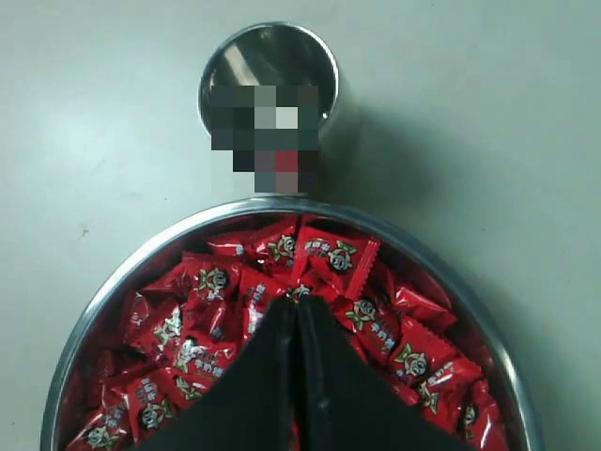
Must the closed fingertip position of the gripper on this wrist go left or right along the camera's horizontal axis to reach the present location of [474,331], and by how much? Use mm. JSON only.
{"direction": "right", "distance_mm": 78}

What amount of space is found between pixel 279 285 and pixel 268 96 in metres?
0.094

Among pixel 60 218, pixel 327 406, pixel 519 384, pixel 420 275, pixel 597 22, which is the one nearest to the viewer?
pixel 327 406

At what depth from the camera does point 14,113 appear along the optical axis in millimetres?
334

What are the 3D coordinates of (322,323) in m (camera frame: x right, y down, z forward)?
(0.005, 0.025, 0.099)

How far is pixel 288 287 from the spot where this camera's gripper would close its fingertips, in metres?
0.115

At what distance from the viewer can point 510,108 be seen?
25.3 centimetres

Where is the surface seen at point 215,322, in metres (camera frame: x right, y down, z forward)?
(-0.041, 0.059, 0.231)

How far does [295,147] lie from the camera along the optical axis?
20.0 cm

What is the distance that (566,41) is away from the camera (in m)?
0.254

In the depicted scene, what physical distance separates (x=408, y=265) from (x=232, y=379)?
0.154 meters

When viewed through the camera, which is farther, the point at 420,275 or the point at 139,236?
the point at 139,236

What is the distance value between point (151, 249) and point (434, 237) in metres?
0.149

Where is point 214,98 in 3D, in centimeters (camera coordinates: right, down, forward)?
(-3.9, -4.9, 21.3)

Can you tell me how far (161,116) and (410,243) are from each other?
184mm

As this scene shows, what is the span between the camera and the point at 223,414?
0.067 metres

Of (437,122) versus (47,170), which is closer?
(437,122)

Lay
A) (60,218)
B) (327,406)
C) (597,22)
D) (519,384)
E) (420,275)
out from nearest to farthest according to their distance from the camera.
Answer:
1. (327,406)
2. (519,384)
3. (420,275)
4. (597,22)
5. (60,218)

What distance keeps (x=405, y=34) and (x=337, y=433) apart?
0.260 m

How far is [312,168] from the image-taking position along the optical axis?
21.9cm

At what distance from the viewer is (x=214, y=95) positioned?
0.213m

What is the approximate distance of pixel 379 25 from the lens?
0.283 m

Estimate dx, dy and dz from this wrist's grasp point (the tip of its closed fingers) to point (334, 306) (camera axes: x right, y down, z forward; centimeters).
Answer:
(1.8, 1.6, 9.8)

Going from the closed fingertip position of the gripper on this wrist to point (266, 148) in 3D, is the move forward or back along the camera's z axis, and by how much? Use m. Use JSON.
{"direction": "forward", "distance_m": 0.082}

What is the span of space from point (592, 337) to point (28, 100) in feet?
1.235

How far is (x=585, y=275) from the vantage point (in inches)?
8.95

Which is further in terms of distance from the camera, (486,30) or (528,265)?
(486,30)
